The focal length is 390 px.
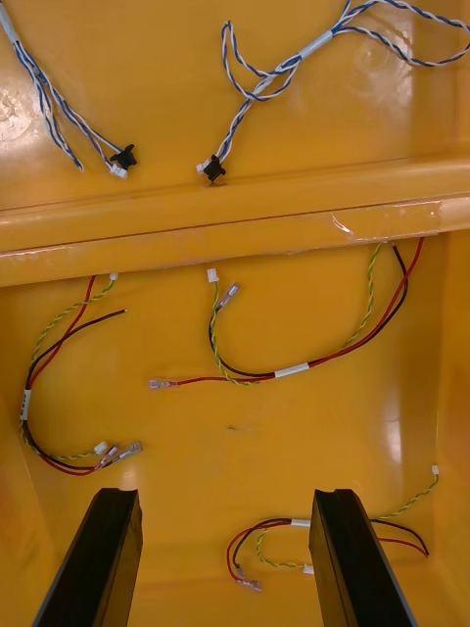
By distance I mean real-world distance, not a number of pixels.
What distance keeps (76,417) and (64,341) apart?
5.7 centimetres

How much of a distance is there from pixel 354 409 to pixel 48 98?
269 mm

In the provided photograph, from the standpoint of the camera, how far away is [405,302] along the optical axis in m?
0.247

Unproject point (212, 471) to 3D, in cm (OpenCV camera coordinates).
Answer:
(-1.0, 11.6, 28.3)

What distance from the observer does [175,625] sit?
0.292 metres

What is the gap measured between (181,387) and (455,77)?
0.799 feet

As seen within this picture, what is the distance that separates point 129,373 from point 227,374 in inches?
2.58

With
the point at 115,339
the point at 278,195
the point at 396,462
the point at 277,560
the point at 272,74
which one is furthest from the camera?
the point at 277,560

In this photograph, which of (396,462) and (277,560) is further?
(277,560)

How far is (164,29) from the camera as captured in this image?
0.200 metres

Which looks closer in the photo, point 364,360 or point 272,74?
point 272,74

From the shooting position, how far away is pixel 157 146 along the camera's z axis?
0.715 ft

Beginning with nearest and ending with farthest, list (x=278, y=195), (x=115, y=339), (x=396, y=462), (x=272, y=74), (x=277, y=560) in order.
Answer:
(x=278, y=195)
(x=272, y=74)
(x=115, y=339)
(x=396, y=462)
(x=277, y=560)

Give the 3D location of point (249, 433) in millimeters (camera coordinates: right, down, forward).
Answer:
(16, 85, 274)

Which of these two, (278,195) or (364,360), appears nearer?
(278,195)

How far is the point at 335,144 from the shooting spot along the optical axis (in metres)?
0.219

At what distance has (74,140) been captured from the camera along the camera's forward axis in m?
0.216

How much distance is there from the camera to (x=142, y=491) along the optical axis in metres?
0.287

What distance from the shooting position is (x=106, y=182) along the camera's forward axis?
224mm

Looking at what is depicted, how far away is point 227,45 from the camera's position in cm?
20.3

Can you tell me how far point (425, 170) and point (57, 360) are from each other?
0.775 ft

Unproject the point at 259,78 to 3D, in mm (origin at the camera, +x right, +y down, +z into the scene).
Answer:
(18, -127, 208)

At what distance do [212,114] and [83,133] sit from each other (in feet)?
0.240
